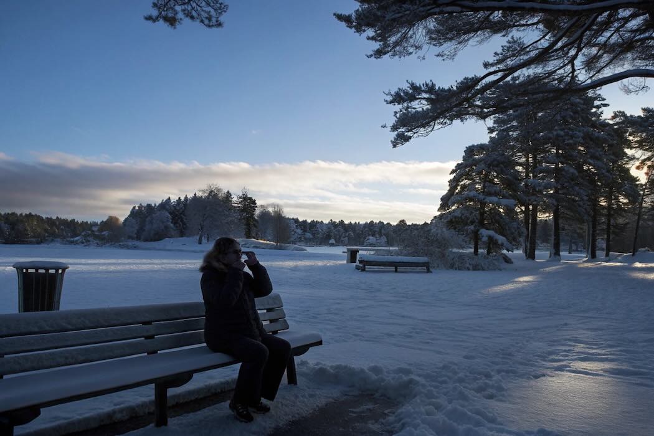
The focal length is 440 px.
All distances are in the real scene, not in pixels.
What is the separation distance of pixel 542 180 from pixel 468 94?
2008cm

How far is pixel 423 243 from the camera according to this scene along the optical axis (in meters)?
24.3

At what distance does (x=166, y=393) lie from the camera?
11.5 feet

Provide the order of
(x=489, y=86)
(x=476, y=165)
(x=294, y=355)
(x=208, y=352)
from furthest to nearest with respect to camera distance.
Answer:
(x=476, y=165)
(x=489, y=86)
(x=294, y=355)
(x=208, y=352)

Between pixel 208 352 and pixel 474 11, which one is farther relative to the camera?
pixel 474 11

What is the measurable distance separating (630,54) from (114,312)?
10974mm

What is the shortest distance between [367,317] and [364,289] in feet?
17.1

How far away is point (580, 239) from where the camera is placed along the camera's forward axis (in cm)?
6750

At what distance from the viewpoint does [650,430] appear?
3.53m

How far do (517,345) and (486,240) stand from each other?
1871cm

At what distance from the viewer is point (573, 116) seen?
24.8m

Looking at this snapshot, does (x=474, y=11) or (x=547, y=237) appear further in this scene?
(x=547, y=237)

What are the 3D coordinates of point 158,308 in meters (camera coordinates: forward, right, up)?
(3.87, -1.47, -0.79)

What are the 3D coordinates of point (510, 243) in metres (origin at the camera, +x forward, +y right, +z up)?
(25.50, 10.58, -1.45)

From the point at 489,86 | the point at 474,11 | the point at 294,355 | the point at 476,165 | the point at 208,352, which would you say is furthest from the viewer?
the point at 476,165

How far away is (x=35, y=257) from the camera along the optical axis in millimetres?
26312

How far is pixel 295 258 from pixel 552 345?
24687 millimetres

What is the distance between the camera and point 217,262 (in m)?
3.95

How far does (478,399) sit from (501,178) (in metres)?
23.5

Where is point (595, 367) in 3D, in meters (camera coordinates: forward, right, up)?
(5.38, 3.27, -1.82)

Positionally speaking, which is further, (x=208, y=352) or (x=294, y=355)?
(x=294, y=355)

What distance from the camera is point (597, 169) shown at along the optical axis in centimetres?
2675

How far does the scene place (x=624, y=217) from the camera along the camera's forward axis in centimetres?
3453
